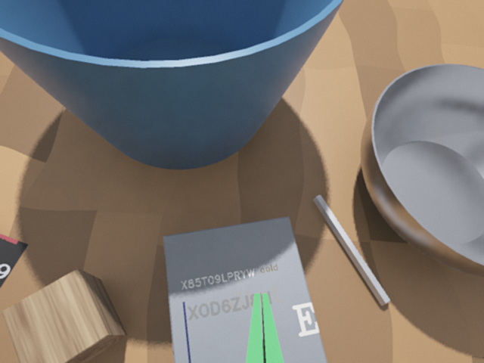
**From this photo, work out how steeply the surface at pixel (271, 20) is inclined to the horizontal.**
76°

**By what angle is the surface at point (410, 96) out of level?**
66°

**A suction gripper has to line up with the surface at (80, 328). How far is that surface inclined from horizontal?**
0°

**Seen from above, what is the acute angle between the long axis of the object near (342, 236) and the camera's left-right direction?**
62°

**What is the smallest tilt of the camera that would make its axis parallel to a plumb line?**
26°

